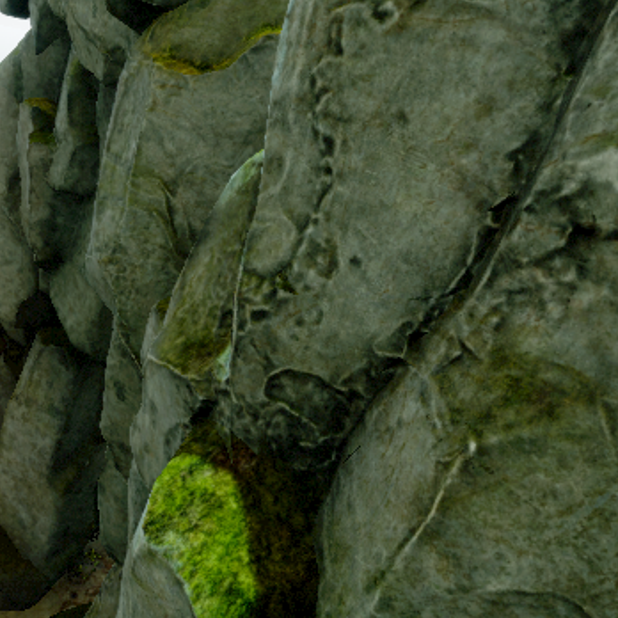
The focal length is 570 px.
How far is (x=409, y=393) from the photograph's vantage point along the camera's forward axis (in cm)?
258

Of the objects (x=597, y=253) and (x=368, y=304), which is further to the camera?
(x=368, y=304)

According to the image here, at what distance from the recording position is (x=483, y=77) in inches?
93.9

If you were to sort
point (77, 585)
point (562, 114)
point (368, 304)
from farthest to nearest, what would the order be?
point (77, 585) → point (368, 304) → point (562, 114)

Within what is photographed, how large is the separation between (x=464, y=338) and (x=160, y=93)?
427 cm

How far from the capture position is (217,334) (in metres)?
3.40

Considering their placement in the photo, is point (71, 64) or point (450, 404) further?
point (71, 64)

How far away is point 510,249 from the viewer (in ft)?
7.53

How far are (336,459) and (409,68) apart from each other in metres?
1.91

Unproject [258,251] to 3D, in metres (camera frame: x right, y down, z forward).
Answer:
(-0.27, -0.31, 2.93)

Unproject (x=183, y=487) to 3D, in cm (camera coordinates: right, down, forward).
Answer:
(-65, 90, 292)

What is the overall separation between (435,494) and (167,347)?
1.88 metres

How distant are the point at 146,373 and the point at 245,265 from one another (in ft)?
3.97

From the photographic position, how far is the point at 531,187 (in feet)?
7.23

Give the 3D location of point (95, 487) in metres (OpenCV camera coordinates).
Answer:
(-6.18, 5.07, 16.11)

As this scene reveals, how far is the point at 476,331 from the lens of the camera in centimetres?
240

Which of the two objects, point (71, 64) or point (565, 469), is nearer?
point (565, 469)

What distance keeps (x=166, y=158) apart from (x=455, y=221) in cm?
386

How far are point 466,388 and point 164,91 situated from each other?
441cm

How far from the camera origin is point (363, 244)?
8.89 ft

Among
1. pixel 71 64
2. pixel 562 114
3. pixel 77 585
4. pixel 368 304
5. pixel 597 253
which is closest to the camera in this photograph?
pixel 597 253

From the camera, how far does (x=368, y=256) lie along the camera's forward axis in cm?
271

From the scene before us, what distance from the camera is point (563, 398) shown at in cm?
217
